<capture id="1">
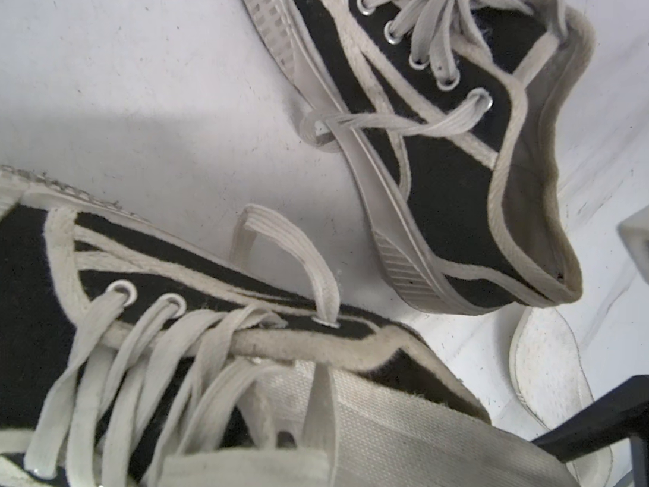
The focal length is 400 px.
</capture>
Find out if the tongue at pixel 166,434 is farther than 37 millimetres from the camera Yes.
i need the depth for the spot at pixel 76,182 ~136 millimetres.
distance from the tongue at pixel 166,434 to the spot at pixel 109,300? ~34 millimetres.
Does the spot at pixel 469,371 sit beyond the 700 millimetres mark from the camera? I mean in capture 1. No.
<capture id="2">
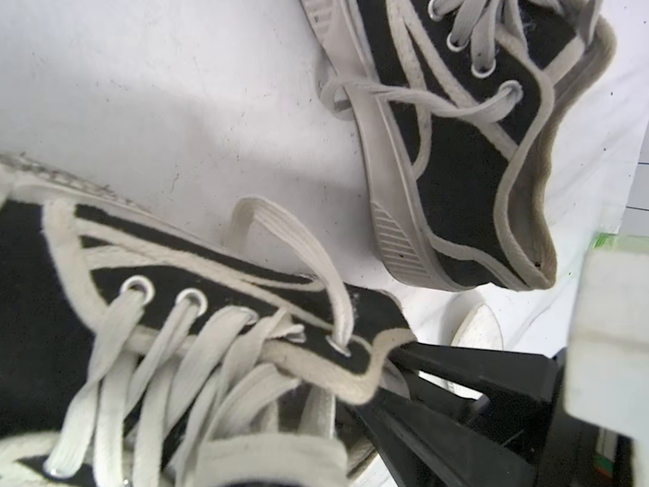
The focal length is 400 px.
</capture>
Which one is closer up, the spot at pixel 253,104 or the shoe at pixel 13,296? The shoe at pixel 13,296.
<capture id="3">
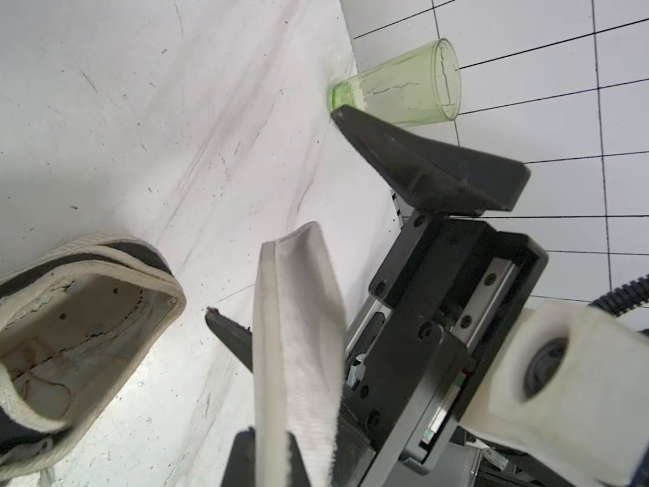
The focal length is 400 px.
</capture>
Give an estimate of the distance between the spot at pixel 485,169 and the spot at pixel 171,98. ~255 millimetres.
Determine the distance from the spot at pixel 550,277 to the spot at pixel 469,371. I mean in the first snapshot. ~140 millimetres.
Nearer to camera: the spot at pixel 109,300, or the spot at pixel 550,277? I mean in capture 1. The spot at pixel 109,300.
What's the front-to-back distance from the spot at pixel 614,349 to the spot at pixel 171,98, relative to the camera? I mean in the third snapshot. ~197 millimetres.
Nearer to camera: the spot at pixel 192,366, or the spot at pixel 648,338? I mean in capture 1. The spot at pixel 192,366.
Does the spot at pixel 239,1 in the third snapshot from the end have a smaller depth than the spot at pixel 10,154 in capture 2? No.
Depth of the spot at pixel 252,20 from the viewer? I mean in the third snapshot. ~394 millimetres.
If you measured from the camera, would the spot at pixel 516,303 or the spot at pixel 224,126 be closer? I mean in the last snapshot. The spot at pixel 516,303.
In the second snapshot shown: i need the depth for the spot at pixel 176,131 ~148 millimetres.
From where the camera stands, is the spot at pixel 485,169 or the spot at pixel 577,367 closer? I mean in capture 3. The spot at pixel 577,367.
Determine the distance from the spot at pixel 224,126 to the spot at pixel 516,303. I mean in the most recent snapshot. ~283 millimetres.
